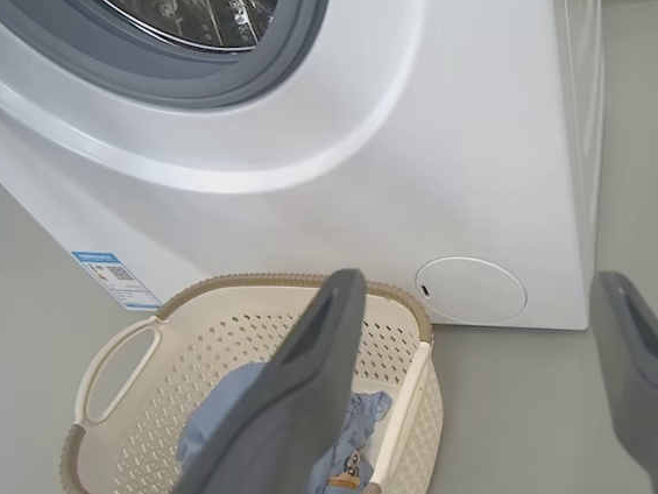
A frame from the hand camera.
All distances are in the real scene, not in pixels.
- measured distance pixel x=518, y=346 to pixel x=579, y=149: 23.2 centimetres
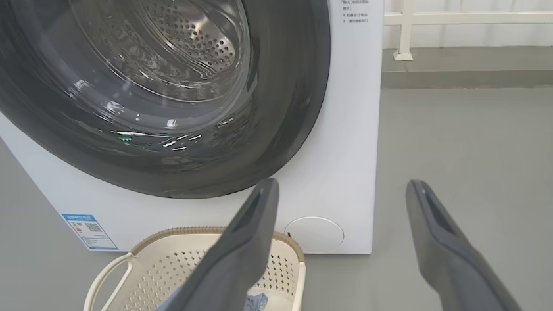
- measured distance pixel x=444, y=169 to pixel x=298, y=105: 53.5 centimetres
